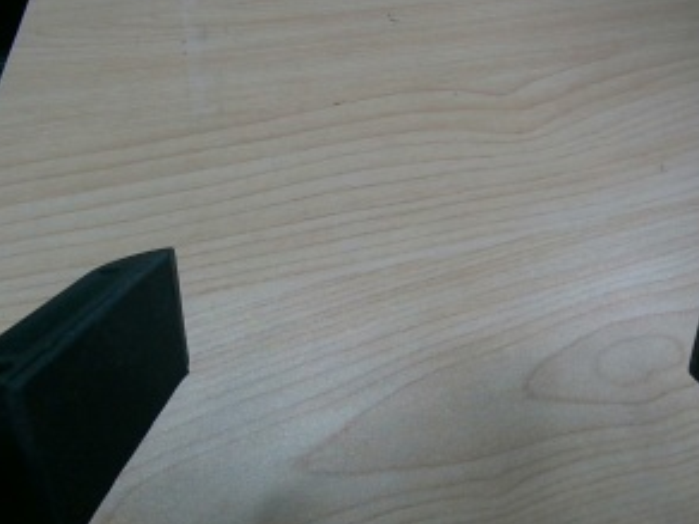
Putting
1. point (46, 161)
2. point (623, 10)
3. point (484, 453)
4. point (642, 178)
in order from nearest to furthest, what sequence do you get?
point (484, 453), point (642, 178), point (46, 161), point (623, 10)

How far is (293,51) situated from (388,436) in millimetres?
179

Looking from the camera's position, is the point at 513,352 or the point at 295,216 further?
the point at 295,216

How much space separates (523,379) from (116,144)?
165 millimetres

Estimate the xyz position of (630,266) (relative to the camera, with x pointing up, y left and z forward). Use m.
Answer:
(-0.001, -0.083, 0.146)

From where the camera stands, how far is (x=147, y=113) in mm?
209

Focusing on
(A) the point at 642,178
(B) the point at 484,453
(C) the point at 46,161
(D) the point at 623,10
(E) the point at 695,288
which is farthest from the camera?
(D) the point at 623,10

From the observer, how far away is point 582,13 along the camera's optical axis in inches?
9.51

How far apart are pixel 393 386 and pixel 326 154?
3.63 inches

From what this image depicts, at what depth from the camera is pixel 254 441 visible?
12.4 centimetres

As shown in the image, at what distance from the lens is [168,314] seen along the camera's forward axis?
3.56 inches

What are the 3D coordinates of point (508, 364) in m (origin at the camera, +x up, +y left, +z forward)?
(-0.026, -0.041, 0.130)

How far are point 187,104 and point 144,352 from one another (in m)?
0.154

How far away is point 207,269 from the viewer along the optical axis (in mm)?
157

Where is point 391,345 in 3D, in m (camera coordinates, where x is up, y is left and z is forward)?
(-0.022, -0.011, 0.137)

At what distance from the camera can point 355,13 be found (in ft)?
0.830

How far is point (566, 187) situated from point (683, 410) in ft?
0.258

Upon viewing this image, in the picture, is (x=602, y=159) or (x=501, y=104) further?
(x=501, y=104)

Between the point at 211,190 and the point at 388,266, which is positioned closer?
the point at 388,266

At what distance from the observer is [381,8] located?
0.255 metres

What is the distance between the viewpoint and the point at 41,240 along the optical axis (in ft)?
0.556

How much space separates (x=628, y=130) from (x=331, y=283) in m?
0.127

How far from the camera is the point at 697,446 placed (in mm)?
113
